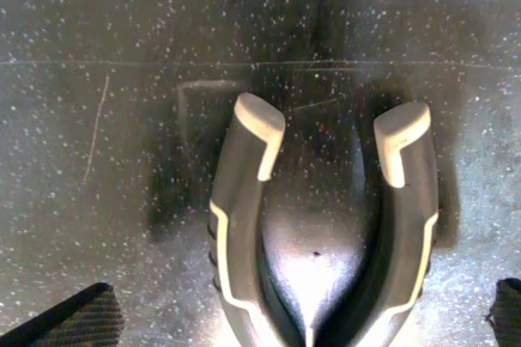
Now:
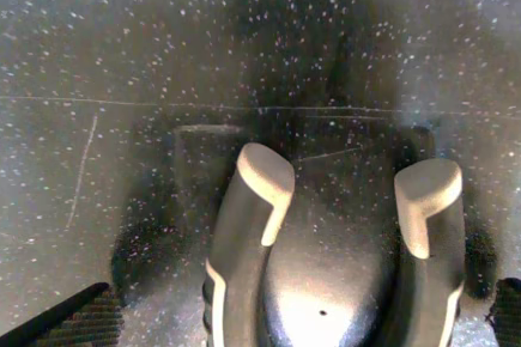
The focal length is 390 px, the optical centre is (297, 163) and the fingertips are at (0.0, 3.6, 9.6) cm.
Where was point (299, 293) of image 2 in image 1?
[294, 236]
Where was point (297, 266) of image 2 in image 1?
[291, 210]
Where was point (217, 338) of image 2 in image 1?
[222, 270]
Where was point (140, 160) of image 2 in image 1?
[148, 116]
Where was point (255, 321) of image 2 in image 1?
[256, 253]
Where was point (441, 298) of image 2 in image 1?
[418, 224]
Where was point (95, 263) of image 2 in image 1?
[110, 214]
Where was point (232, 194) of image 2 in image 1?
[231, 137]
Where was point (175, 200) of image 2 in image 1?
[180, 152]
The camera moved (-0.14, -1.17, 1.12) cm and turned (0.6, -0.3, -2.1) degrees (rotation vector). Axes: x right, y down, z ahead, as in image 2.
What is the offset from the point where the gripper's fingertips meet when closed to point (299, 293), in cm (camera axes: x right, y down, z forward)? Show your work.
In image 1: (294, 236)
Lens distortion: small
Without the rotation = (294, 236) rotated by (-0.6, 0.3, 2.1) degrees = (293, 240)
Disparity in y = 240 − 293 = -53 px
Pixels from centre = 240 − 163 = 77 px
Depth = (focal length × move down − pixels from centre × move ahead) / disparity = (390 × (-1.17) − 77 × 1.12) / (-53) = (-456.3 − 86.24) / (-53) = -542.54 / (-53) = 10.2 cm
Right of the camera = (x − centre x) × depth / focal length = (299 − 297) × 10.2 / 390 = 0.1 cm
Down from the camera = (y − centre y) × depth / focal length = (293 − 163) × 10.2 / 390 = 3.4 cm
From the fingertips = (right, down, depth) − fingertips = (0.1, 3.4, 10.2) − (0.0, 3.6, 9.6) = (0.1, -0.2, 0.6) cm
Between the fingers? maybe
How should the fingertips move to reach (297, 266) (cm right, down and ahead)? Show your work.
In image 1: (291, 210)
Lens distortion: small
Without the rotation = (291, 210) rotated by (-0.6, 0.3, 2.1) degrees = (291, 214)
Disparity in y = 214 − 266 = -52 px
Pixels from centre = 214 − 163 = 51 px
Depth = (focal length × move down − pixels from centre × move ahead) / disparity = (390 × (-1.17) − 51 × 1.12) / (-52) = (-456.3 − 57.12) / (-52) = -513.42 / (-52) = 9.9 cm
Right of the camera = (x − centre x) × depth / focal length = (297 − 297) × 9.9 / 390 = 0.0 cm
Down from the camera = (y − centre y) × depth / focal length = (266 − 163) × 9.9 / 390 = 2.6 cm
From the fingertips = (right, down, depth) − fingertips = (0.0, 2.6, 9.9) − (0.0, 3.6, 9.6) = (0.0, -1.0, 0.3) cm
Between the fingers? maybe
